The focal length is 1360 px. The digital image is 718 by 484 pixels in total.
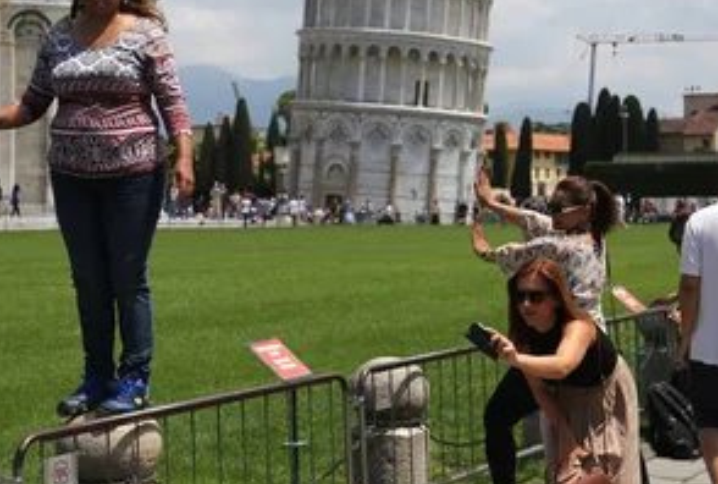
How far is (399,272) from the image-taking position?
87.4ft

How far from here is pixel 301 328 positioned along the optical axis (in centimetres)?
1620

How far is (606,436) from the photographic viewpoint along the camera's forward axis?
6.00 metres

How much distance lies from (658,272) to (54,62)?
22.6 metres

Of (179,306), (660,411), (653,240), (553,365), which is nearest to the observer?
(553,365)

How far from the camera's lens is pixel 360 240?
43301 mm

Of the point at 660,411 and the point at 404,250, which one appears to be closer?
the point at 660,411

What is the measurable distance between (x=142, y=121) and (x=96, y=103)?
20 centimetres

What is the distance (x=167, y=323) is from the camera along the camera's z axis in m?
16.7

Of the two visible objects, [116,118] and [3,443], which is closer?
[116,118]

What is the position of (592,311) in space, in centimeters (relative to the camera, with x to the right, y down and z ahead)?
(122, 36, 707)

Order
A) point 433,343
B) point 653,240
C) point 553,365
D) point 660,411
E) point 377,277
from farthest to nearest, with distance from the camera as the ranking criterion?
1. point 653,240
2. point 377,277
3. point 433,343
4. point 660,411
5. point 553,365

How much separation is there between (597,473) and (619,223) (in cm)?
193

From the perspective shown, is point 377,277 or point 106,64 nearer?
point 106,64

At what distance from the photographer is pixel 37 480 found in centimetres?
858

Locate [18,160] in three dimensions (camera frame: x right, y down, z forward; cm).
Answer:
(-1312, -319, 5358)

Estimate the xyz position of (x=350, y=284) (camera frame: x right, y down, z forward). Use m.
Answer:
(-0.14, 0.72, 23.10)

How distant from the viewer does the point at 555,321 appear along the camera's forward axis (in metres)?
5.88

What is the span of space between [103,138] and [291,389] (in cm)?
171

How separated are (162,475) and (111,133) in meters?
3.44

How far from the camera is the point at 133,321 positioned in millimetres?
5907

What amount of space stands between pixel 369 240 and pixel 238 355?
97.9ft

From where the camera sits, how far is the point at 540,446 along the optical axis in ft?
30.3
